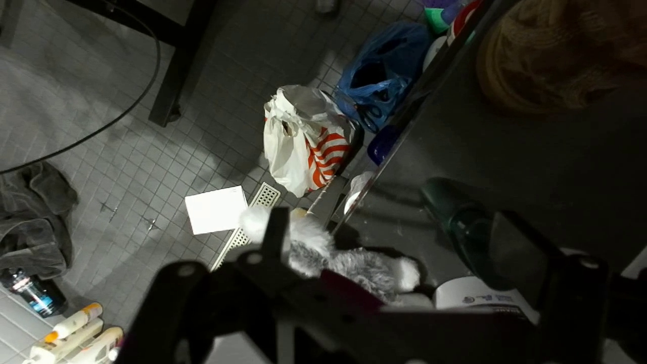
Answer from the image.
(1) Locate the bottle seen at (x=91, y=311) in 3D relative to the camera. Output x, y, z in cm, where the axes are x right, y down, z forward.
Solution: (-84.7, 47.3, 135.2)
